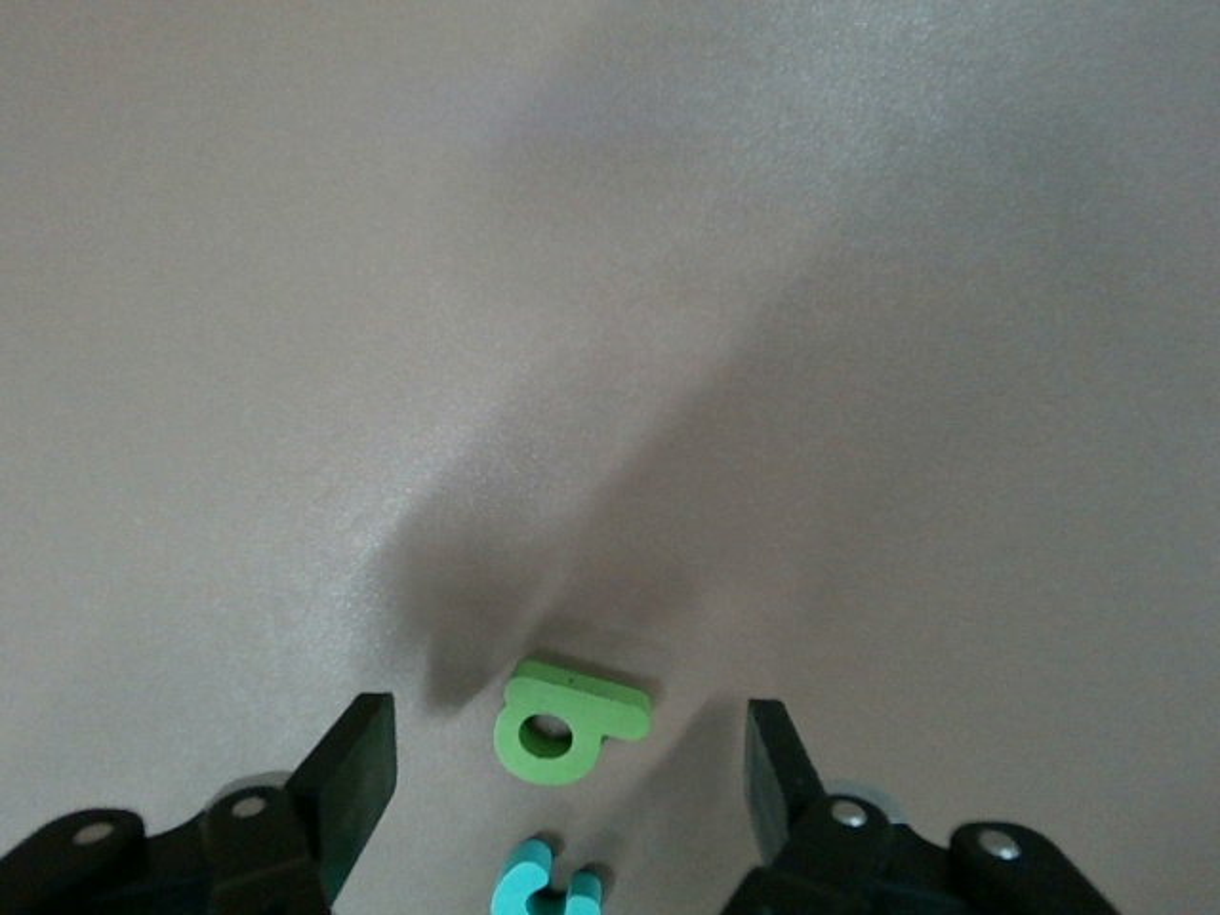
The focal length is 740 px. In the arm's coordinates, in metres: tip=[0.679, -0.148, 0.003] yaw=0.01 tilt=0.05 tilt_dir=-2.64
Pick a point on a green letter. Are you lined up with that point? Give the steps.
Green letter: at (567, 719)
Where the gripper would land: (569, 745)
Gap right in the image ≈ -0.001 m
Gap up in the image ≈ 0.006 m
Image right, in the arm's axes = (cos(yaw), sin(yaw)) = (cos(0.01), sin(0.01)) = (1.000, 0.010)
Image up, in the arm's axes = (-sin(yaw), cos(yaw)) = (-0.010, 1.000)
Move = gap right × image right + gap up × image up = -0.001 × (1.000, 0.010) + 0.006 × (-0.010, 1.000) = (-0.001, 0.006) m
New position = tip + move = (0.679, -0.148) + (-0.001, 0.006) = (0.678, -0.142) m
Length of the move = √((-0.001)² + 0.006²) = 0.006 m
Lined up (within 0.02 m)? 0.006 < 0.02, so yes
